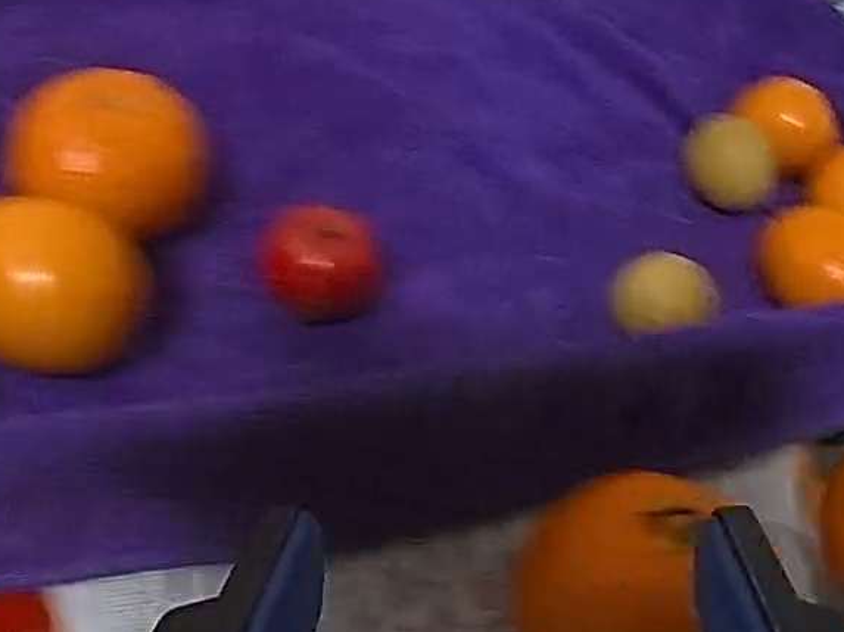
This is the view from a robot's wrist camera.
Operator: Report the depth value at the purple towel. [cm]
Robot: Estimated at 26.2 cm.
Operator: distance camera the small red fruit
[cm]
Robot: The small red fruit sits about 17.6 cm away.
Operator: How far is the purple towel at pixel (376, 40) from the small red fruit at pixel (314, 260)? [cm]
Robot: Straight line: 11.0 cm.
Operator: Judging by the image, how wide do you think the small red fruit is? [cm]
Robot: Best guess: 2.6 cm.
